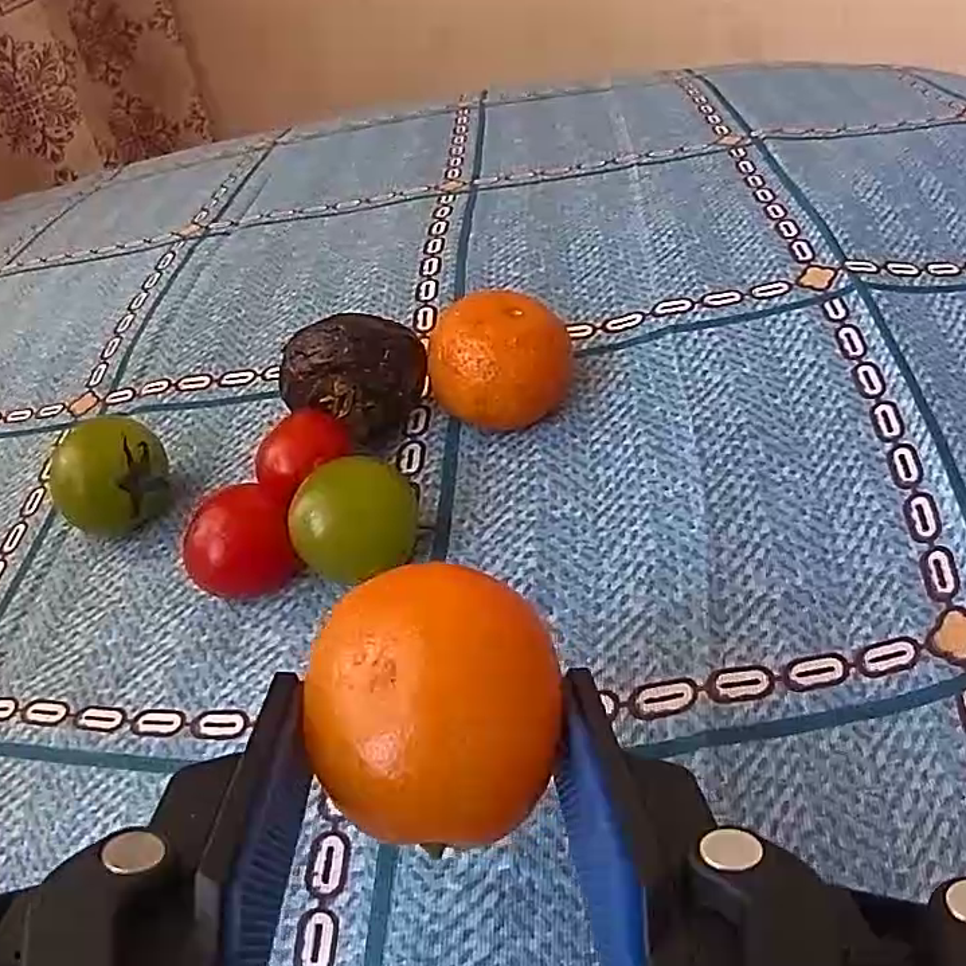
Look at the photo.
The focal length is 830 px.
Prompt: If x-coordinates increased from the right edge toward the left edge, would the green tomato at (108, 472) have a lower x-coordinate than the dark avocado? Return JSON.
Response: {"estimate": "no"}

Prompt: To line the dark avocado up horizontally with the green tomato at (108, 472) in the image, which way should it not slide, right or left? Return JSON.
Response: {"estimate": "right"}

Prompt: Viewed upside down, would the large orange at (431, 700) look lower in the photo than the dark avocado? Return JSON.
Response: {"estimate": "no"}

